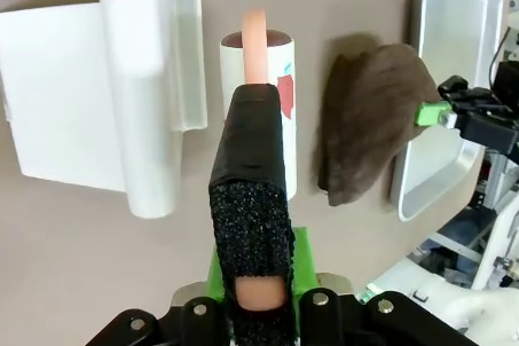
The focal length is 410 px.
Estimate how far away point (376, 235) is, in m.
0.590
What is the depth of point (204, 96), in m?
0.304
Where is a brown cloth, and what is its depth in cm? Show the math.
Location: (376, 91)
Edges: (327, 85), (398, 150)
Span in the image = √((398 − 327)² + (150 − 85)²) = 96 px
True span ≈ 9.7 cm
Depth = focal length × true span / span in the image = 410 × 9.7 / 96 = 41.4 cm
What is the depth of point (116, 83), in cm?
17.5
